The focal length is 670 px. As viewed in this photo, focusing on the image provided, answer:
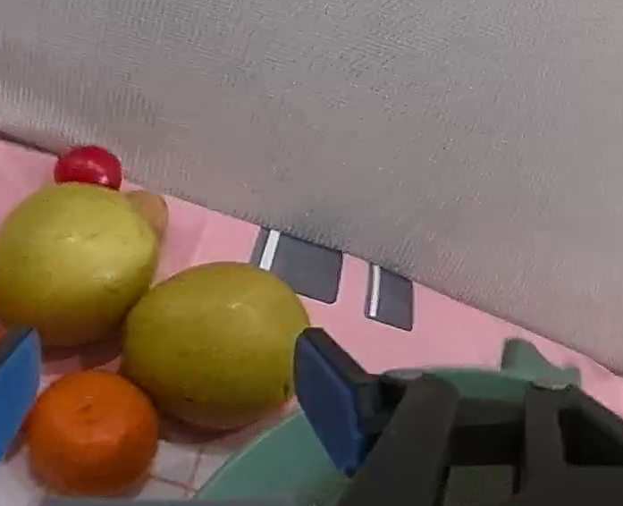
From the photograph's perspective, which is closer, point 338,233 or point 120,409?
point 120,409

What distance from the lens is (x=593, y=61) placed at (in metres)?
0.270

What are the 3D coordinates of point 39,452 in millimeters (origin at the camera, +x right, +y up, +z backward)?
(-85, -67, -198)

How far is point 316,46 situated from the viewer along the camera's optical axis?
10.95 inches

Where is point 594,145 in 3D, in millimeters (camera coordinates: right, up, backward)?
(133, 46, -289)

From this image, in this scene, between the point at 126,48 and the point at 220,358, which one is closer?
the point at 220,358

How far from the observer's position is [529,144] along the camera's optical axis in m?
0.292

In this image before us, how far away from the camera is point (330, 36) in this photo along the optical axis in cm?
27.5

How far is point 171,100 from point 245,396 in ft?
0.481

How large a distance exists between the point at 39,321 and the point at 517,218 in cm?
21.7

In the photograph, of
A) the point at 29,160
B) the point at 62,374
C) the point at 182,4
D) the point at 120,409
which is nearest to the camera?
the point at 120,409

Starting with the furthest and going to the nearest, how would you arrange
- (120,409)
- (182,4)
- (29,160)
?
(29,160), (182,4), (120,409)

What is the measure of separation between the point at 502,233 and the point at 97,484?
215 millimetres

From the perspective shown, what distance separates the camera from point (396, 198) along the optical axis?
0.312 meters

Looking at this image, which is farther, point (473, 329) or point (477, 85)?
point (473, 329)

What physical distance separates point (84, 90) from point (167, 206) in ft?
0.225

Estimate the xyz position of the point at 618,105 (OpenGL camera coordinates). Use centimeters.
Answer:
(14.3, 6.2, -27.8)

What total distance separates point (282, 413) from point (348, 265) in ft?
0.296

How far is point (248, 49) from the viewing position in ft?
0.924

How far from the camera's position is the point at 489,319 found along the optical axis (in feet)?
1.081

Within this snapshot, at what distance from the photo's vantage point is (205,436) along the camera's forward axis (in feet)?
0.796

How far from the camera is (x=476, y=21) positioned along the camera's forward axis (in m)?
0.267

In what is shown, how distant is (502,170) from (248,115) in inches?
4.72
